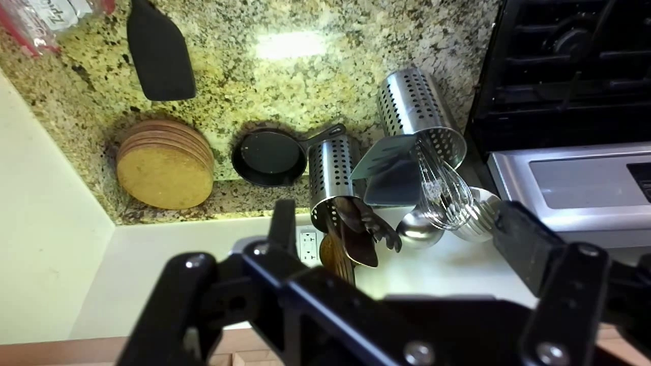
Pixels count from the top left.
In this photo, of the pierced steel canister @ (412, 101) and the small black pan @ (269, 154), the one closer to the camera is the pierced steel canister.
In this image, the depth of the black spatula @ (160, 60) is roughly 64.2 cm.
Out of the spot at pixel (41, 254) and the spot at pixel (403, 324), the one further from the camera is the spot at pixel (41, 254).
